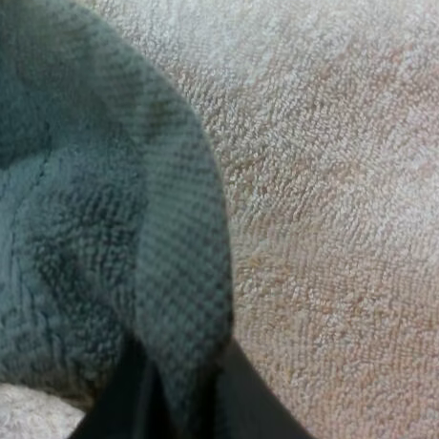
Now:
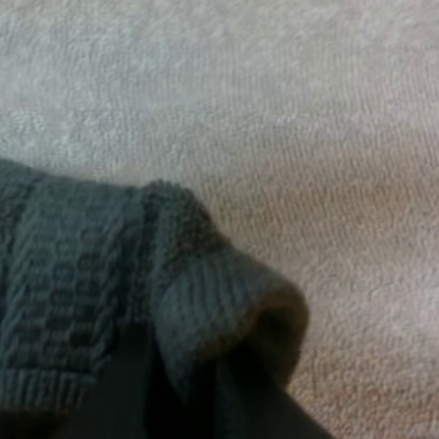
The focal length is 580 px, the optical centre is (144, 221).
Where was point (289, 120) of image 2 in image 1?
out of view
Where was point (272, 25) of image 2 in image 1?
out of view
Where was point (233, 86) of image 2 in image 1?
out of view
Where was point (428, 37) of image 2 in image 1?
out of view
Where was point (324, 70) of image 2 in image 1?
out of view
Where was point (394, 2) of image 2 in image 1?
out of view
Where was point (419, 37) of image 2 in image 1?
out of view
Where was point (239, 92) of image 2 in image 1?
out of view
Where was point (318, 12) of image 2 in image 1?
out of view
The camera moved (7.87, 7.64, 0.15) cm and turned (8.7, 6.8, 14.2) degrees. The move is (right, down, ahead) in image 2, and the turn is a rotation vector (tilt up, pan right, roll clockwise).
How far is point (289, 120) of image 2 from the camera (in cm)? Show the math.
Same point in image 1: out of view, so can't triangulate
Depth ≈ 22.1 cm
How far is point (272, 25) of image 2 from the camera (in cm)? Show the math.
Same point in image 1: out of view, so can't triangulate
Depth ≈ 22.8 cm
